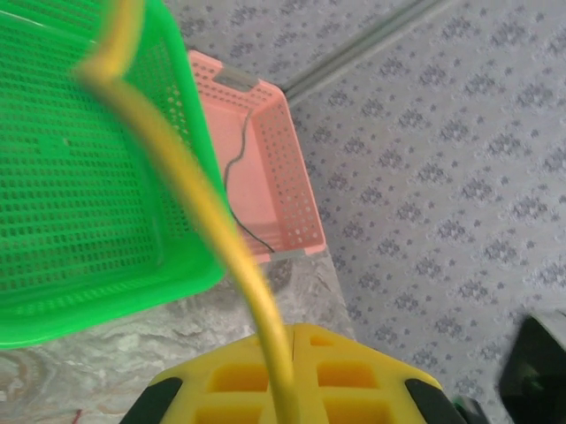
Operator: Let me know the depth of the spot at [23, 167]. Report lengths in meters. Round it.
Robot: Somewhere near 0.33 m.
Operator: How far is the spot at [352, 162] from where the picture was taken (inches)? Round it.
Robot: 30 in from the camera.
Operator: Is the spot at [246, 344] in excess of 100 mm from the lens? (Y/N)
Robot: N
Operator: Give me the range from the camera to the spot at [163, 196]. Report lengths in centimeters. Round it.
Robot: The spot at [163, 196] sits about 43 cm away.
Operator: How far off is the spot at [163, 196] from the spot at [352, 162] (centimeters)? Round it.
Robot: ~46 cm
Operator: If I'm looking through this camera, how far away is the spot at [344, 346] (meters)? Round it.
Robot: About 0.08 m from the camera.
